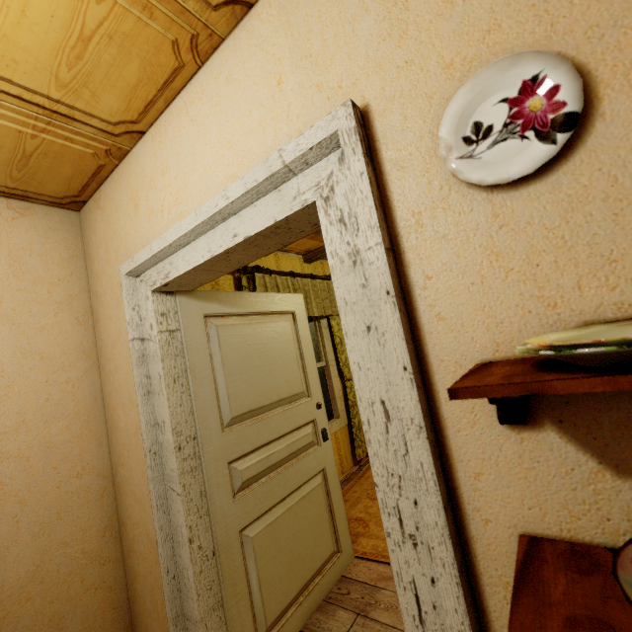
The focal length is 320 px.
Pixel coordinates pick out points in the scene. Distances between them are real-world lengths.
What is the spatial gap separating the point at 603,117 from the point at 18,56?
1844mm

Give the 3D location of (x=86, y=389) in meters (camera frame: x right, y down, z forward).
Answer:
(-1.48, 0.47, 2.04)

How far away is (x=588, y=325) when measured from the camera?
2.06ft

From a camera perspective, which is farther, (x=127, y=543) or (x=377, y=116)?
(x=127, y=543)

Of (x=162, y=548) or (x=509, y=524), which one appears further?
(x=162, y=548)

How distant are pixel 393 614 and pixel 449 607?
1.59 metres

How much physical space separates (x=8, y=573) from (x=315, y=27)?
2.79 metres

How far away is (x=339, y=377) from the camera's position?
431cm

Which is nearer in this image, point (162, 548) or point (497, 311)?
point (497, 311)

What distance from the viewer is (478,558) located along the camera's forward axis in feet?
2.55

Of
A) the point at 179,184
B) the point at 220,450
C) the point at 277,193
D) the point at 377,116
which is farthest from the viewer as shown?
the point at 220,450

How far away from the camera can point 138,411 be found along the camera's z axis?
167 centimetres

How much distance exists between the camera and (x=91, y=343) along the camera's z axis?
6.93 ft

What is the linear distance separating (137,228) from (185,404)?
0.99 m

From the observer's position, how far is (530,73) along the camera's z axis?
0.66 metres

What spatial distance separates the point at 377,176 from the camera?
0.90 m

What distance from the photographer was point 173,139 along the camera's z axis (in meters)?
1.50

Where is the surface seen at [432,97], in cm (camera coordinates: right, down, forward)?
(29, -56, 80)

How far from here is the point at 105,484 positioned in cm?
200

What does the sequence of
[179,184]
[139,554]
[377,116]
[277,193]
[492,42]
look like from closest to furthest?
[492,42], [377,116], [277,193], [179,184], [139,554]

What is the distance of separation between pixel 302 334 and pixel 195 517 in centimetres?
137

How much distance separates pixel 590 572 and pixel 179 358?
1687mm

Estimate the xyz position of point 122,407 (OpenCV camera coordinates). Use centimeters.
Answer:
(-117, 56, 192)
